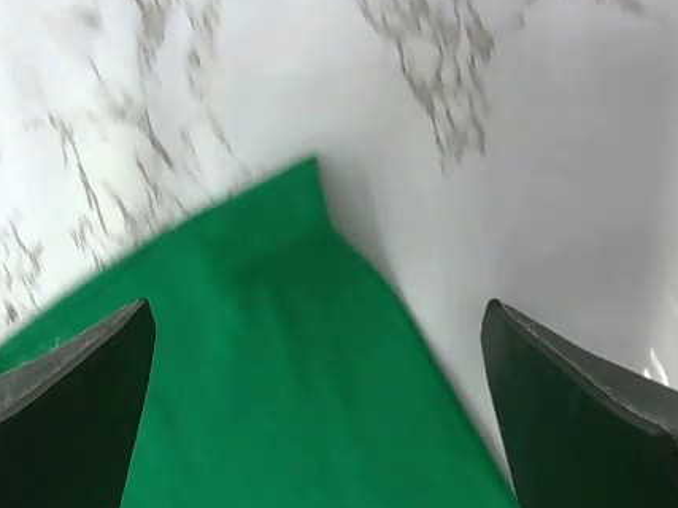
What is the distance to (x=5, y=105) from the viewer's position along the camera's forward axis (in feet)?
0.615

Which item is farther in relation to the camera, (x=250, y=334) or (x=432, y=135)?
(x=250, y=334)

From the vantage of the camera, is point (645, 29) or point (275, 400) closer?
point (645, 29)

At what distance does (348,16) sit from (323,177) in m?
0.041

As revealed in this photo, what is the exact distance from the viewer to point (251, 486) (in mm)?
184

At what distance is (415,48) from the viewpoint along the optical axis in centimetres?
14.9

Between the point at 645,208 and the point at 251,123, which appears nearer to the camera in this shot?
the point at 645,208

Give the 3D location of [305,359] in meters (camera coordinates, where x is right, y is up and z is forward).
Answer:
(-0.009, -0.029, 0.170)

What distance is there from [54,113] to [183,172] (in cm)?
4.6

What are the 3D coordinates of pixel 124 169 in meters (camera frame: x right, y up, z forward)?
(-0.063, 0.025, 0.179)

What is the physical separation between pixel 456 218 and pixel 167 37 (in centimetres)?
9.2

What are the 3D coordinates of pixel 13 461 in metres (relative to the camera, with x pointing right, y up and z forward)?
(-0.044, -0.028, 0.083)

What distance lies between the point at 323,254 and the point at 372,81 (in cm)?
4.6

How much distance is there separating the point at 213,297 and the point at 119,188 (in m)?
0.044

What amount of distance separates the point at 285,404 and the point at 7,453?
0.098 meters

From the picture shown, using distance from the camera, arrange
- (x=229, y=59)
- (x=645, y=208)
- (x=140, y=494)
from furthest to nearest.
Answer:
(x=140, y=494), (x=229, y=59), (x=645, y=208)

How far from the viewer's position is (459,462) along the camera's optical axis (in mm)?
165

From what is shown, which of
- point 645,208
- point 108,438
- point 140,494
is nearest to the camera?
point 108,438

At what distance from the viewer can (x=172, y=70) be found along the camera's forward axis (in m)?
0.169

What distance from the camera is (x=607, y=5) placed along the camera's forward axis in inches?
5.35

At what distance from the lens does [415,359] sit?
0.163 metres

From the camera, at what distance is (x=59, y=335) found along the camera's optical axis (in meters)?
0.196

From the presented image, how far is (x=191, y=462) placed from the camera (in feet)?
0.617
